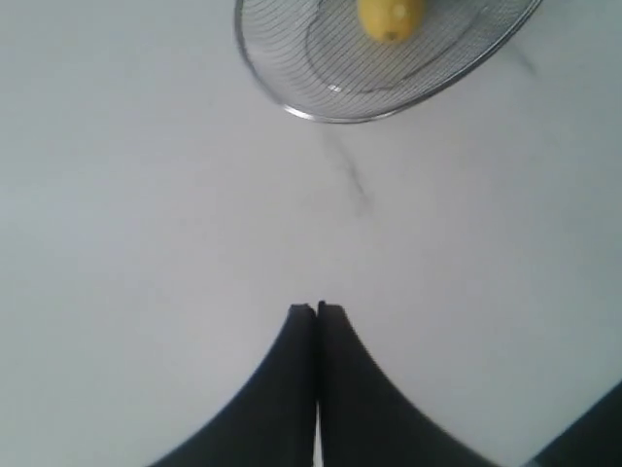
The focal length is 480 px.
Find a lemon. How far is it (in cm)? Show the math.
Position in the image: (390, 21)
Edges: (360, 21), (422, 21)
Size in pixels = 422 - 360 = 62 px
True size ~ 5.2 cm
Depth = focal length * true size / size in pixels = 480 * 5.2 / 62 = 40.3 cm
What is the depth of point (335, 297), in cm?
41.4
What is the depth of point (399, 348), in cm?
39.5
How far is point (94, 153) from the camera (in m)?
0.49
